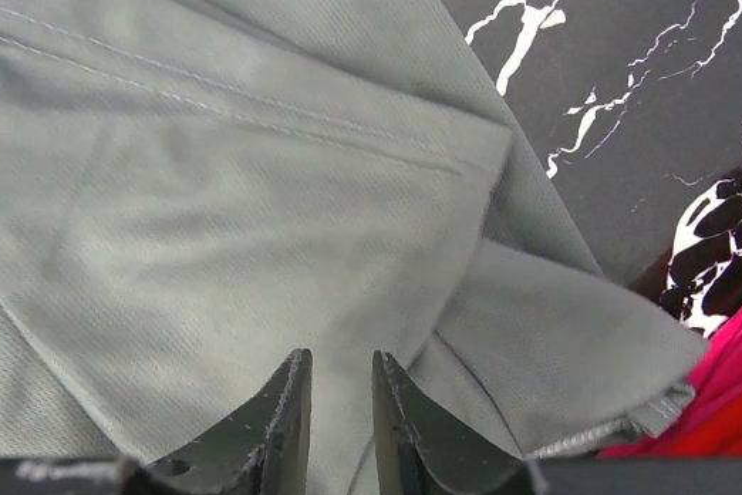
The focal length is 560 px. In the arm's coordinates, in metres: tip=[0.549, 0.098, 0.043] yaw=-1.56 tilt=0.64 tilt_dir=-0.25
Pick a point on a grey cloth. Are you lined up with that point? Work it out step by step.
Grey cloth: at (181, 162)
Where the gripper would land if lowered straight down: (329, 339)
Gap right in the picture ≈ -0.038 m
Gap up in the picture ≈ 0.052 m
Picture right, in the arm's axes = (cos(yaw), sin(yaw)) = (cos(-1.56), sin(-1.56)) = (0.011, -1.000)
Picture up, in the arm's axes = (-sin(yaw), cos(yaw)) = (1.000, 0.011)
Move = gap right × picture right + gap up × picture up = -0.038 × (0.011, -1.000) + 0.052 × (1.000, 0.011) = (0.052, 0.039) m
Target = tip + move = (0.549, 0.098) + (0.052, 0.039) = (0.601, 0.137) m
Length of the move = √(0.052² + 0.039²) = 0.065 m
Lined up (within 0.02 m)? 0.065 ≥ 0.02, so no
